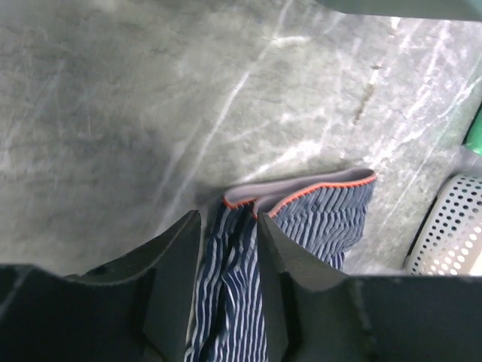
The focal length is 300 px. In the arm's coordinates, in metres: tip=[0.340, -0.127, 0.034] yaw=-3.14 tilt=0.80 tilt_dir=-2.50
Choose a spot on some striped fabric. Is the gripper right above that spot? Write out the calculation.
Striped fabric: pixel (321, 218)
Going straight down, the gripper lands at: (202, 199)
Error right in the image ≈ 0.105 m
Error up in the image ≈ -0.048 m
Image right, in the arm's axes = (cos(yaw), sin(yaw)) = (cos(-3.14), sin(-3.14)) = (-1.000, -0.002)
Image up, in the arm's axes = (-sin(yaw), cos(yaw)) = (0.002, -1.000)
Move = error right * image right + error up * image up = 0.105 * (-1.000, -0.002) + (-0.048) * (0.002, -1.000) = (-0.105, 0.048) m
Target = tip + move = (0.340, -0.127) + (-0.105, 0.048) = (0.235, -0.079) m
Distance to move = sqrt((-0.105)^2 + 0.048^2) = 0.115 m
Lined up (within 0.02 m)? 0.115 >= 0.02, so no
